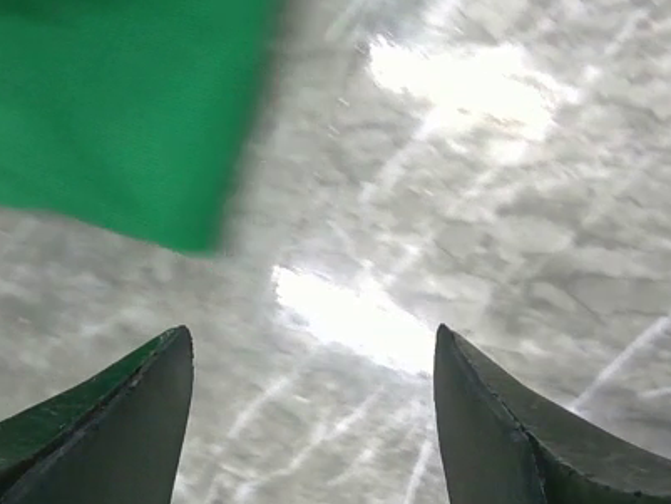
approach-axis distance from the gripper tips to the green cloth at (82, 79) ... 15 centimeters
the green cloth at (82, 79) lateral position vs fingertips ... 10 centimeters left
